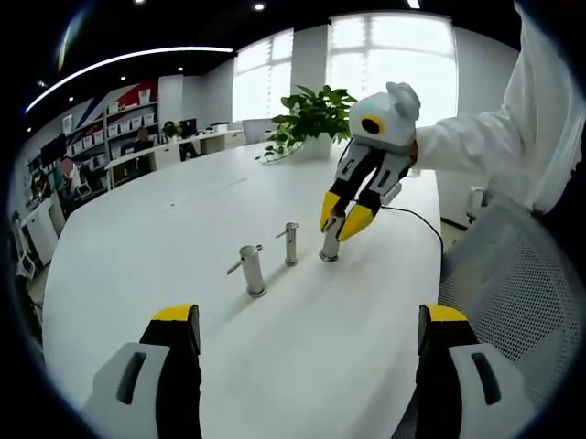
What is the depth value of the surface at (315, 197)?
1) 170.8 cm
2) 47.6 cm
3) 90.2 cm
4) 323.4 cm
2) 47.6 cm
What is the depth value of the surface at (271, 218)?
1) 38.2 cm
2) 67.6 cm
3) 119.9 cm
1) 38.2 cm
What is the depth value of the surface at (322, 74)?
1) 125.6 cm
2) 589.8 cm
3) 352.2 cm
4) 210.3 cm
4) 210.3 cm
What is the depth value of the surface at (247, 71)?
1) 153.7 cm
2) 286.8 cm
2) 286.8 cm
